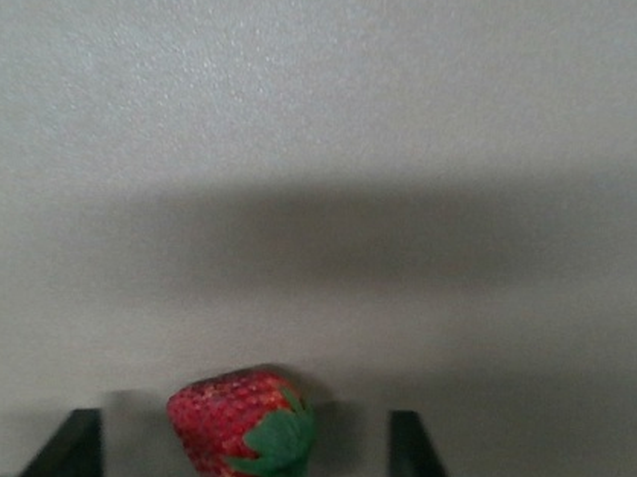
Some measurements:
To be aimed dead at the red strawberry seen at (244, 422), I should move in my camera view up.
